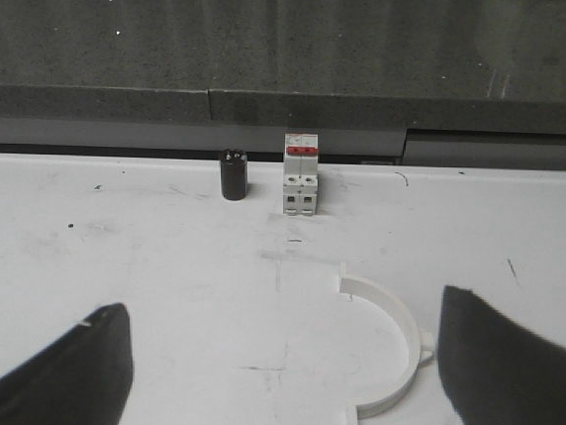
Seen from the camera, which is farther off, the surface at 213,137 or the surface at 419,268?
the surface at 213,137
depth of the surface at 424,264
47.4 cm or so.
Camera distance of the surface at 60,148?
60.6 cm.
